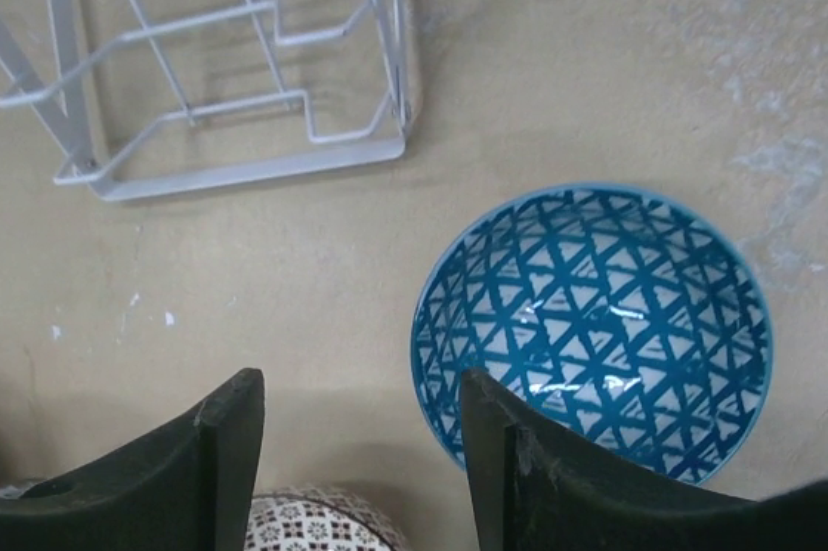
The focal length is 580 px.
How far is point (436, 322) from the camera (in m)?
0.216
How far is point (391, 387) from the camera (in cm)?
27.3
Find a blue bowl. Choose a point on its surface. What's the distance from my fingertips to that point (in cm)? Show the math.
Where the fingertips would meet: at (360, 382), depth ~ 15.0 cm
Blue bowl: at (596, 294), depth ~ 23.4 cm
Ahead = object depth - fingertip depth = 23.4 - 15.0 = 8.4 cm
Right of the fingertips ~ 9.5 cm
Down from the fingertips ~ -2.6 cm
Total distance = sqrt(ahead**2 + right**2 + down**2) = sqrt(8.4**2 + 9.5**2 + (-2.6)**2) = 12.9 cm
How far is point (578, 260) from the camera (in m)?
0.230
